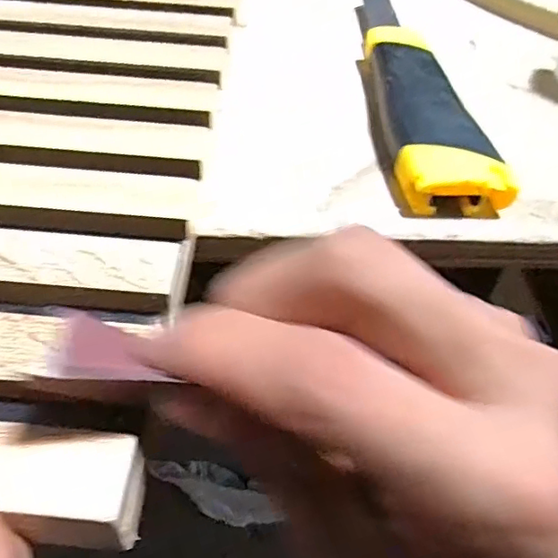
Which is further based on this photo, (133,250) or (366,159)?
(366,159)

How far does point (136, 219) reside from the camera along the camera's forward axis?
173 mm

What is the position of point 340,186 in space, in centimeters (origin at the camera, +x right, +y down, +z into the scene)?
(2.4, -3.7, 22.5)

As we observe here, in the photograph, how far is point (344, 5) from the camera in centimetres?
34.4

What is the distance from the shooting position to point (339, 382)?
0.097 metres

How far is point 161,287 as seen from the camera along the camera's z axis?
0.156 metres

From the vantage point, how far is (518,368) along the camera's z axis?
10.8 cm

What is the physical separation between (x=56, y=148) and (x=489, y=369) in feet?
0.508

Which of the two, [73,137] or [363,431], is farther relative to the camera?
[73,137]

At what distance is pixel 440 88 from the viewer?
247 mm

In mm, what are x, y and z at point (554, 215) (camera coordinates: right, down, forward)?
(105, -24, 219)

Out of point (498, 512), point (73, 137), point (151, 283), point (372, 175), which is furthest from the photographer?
point (372, 175)

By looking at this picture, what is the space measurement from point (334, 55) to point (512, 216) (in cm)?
13.8

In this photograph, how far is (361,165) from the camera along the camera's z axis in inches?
9.24

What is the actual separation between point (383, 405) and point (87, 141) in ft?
0.486

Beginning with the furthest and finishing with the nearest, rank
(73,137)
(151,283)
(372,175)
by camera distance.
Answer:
(372,175) > (73,137) > (151,283)

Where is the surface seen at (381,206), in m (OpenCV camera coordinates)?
(0.039, -0.027, 0.217)

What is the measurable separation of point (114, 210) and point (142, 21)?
141 mm

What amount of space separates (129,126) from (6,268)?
0.076 meters

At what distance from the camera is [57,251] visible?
160 mm

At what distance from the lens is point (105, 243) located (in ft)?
0.538
